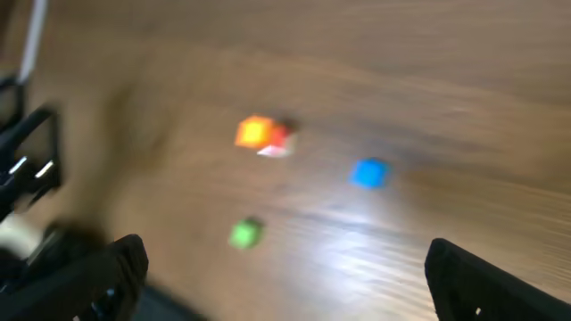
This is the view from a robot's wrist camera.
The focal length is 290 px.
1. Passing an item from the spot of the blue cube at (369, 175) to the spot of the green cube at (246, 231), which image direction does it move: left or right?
left
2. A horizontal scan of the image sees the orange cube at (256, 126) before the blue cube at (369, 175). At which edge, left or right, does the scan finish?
right
